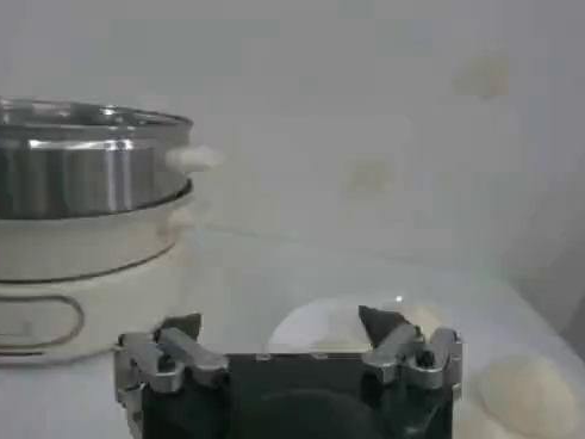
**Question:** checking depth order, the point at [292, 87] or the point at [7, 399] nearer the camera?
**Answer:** the point at [7, 399]

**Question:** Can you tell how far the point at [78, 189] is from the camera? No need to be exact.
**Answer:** about 300 mm

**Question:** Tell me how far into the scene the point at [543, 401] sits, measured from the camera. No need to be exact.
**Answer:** about 363 mm

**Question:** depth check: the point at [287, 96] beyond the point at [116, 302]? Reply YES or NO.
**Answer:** YES

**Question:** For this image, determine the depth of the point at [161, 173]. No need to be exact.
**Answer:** about 360 mm

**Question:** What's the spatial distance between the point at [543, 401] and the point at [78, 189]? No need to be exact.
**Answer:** about 447 mm

